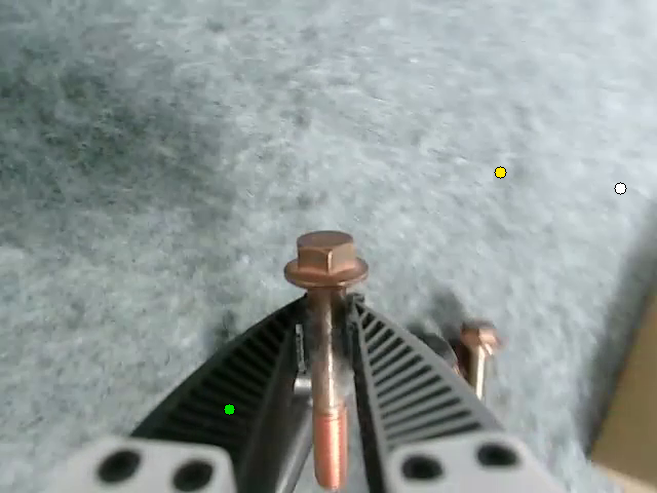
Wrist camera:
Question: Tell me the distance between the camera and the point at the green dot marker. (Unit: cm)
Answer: 9.0 cm

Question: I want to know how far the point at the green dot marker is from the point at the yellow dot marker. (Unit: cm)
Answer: 20.8 cm

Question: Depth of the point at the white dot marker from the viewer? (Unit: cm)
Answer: 29.4 cm

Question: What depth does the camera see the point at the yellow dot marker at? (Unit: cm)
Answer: 25.0 cm

